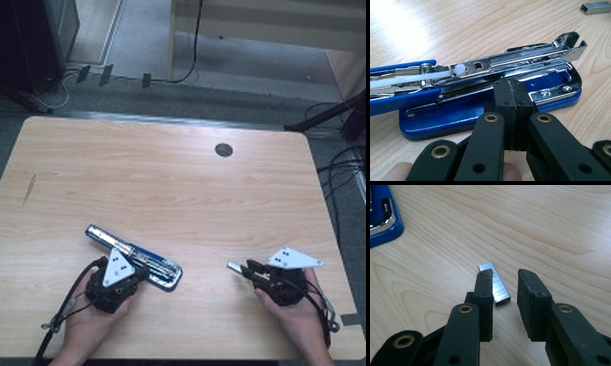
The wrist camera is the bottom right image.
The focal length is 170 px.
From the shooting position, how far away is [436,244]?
0.542 feet

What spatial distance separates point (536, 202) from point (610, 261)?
0.324 ft

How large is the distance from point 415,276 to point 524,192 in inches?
6.12

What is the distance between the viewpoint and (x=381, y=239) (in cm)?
16.7

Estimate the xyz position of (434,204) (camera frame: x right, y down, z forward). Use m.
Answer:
(-0.067, -0.085, 0.199)

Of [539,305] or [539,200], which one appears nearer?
[539,305]

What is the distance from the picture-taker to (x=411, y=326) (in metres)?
0.12

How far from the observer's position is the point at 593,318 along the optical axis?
11.6cm

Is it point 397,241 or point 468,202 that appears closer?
point 397,241

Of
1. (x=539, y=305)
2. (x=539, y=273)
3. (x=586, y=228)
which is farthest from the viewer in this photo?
(x=586, y=228)

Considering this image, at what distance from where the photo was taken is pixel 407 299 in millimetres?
135

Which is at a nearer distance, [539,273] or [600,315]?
[600,315]

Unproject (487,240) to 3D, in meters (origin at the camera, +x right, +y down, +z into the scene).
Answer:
(-0.003, -0.034, 0.162)

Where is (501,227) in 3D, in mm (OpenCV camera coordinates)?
(11, -49, 170)

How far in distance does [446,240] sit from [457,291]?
6.0 centimetres

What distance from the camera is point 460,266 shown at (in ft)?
0.49

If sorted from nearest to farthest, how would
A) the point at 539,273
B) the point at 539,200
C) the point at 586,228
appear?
the point at 539,273 → the point at 586,228 → the point at 539,200

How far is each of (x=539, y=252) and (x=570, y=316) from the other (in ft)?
0.32

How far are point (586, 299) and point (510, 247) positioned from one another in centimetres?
7.7

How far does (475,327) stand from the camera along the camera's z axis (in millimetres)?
60

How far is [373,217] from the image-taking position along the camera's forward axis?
0.551ft

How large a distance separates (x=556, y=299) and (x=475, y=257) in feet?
0.26

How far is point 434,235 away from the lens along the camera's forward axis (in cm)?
17.1
